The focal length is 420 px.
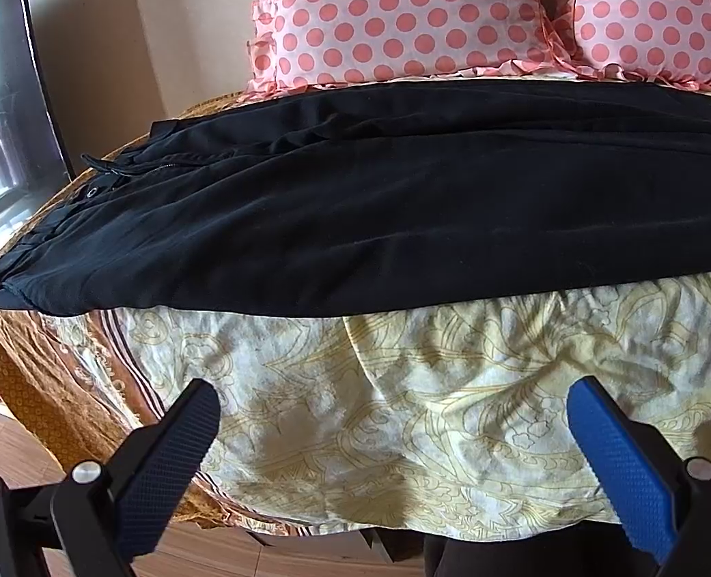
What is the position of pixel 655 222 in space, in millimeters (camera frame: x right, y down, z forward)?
(149, -31, 169)

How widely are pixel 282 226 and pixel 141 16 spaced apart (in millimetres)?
795

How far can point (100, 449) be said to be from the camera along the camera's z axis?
374mm

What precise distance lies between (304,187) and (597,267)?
0.182 m

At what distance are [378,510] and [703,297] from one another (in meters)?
0.265

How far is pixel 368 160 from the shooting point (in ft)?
0.939

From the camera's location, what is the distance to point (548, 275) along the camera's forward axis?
0.516 ft

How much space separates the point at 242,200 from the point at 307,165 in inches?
2.26

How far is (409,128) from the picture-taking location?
1.006 ft

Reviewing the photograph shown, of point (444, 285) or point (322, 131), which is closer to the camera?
point (444, 285)

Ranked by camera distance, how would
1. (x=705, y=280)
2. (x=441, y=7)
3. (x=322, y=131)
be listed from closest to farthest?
(x=705, y=280) → (x=322, y=131) → (x=441, y=7)

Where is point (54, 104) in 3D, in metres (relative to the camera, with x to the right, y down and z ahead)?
(-0.773, -0.441, 0.784)

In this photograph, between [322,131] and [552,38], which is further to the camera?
[552,38]

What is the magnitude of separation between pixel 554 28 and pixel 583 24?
0.057m

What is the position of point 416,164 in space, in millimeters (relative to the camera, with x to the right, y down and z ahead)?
(40, -83, 271)

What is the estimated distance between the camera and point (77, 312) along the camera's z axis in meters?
0.194

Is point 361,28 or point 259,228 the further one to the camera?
point 361,28

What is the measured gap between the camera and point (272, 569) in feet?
2.381

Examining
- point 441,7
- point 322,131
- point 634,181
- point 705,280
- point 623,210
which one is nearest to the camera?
point 705,280

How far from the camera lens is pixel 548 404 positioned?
0.182m

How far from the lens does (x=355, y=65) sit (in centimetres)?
54.1

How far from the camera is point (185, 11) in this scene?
2.103 ft

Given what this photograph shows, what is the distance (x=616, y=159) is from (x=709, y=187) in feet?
0.231
